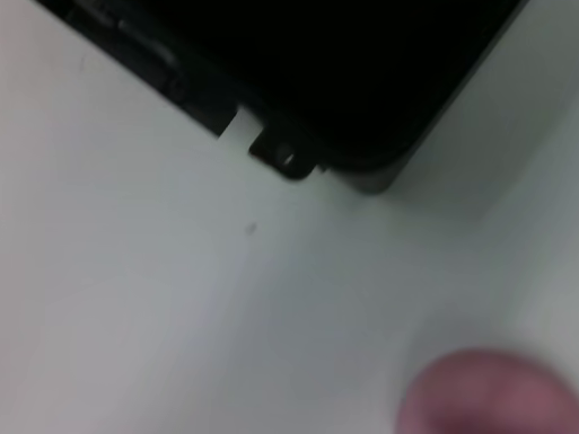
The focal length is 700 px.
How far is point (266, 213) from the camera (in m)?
0.304
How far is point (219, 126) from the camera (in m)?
0.288
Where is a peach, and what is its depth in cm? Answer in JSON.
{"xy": [493, 401], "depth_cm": 24.6}
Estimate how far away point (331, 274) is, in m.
0.295
